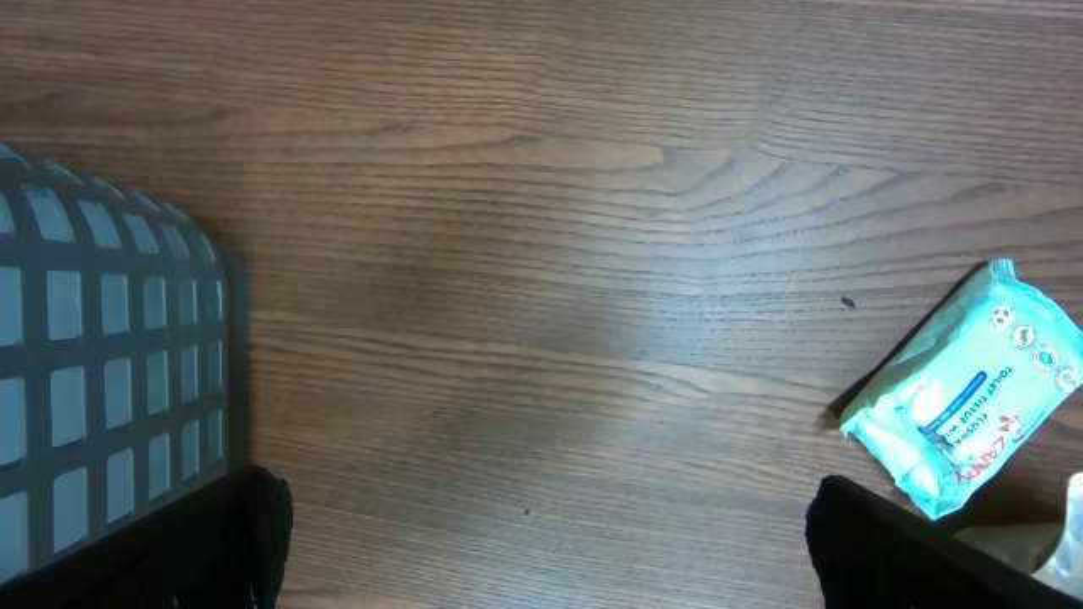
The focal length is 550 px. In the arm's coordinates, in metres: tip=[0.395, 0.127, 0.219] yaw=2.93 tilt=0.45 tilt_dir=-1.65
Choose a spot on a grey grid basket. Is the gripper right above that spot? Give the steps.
Grey grid basket: pixel (114, 290)
Spot straight below the gripper: (566, 361)
Gap right in the picture ~ -0.174 m
Gap up in the picture ~ 0.037 m
Picture right, in the arm's axes = (cos(yaw), sin(yaw)) = (cos(2.93), sin(2.93)) = (-0.978, 0.210)
Picture up, in the arm's axes = (-sin(yaw), cos(yaw)) = (-0.210, -0.978)
Move = gap right * picture right + gap up * picture up = -0.174 * (-0.978, 0.210) + 0.037 * (-0.210, -0.978) = (0.162, -0.073) m
Goal = tip + move = (0.395, 0.127) + (0.162, -0.073) = (0.557, 0.054) m
Distance to move = sqrt(0.162**2 + (-0.073)**2) = 0.178 m
Lined up (within 0.02 m)? 0.178 >= 0.02, so no
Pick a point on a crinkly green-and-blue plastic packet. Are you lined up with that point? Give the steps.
Crinkly green-and-blue plastic packet: pixel (960, 396)
Spot straight below the gripper: (566, 361)
Gap right in the picture ~ 0.201 m
Gap up in the picture ~ -0.013 m
Picture right, in the arm's axes = (cos(yaw), sin(yaw)) = (cos(2.93), sin(2.93)) = (-0.978, 0.210)
Picture up, in the arm's axes = (-sin(yaw), cos(yaw)) = (-0.210, -0.978)
Move = gap right * picture right + gap up * picture up = 0.201 * (-0.978, 0.210) + (-0.013) * (-0.210, -0.978) = (-0.194, 0.055) m
Goal = tip + move = (0.395, 0.127) + (-0.194, 0.055) = (0.201, 0.182) m
Distance to move = sqrt((-0.194)**2 + 0.055**2) = 0.202 m
Lined up (within 0.02 m)? 0.202 >= 0.02, so no
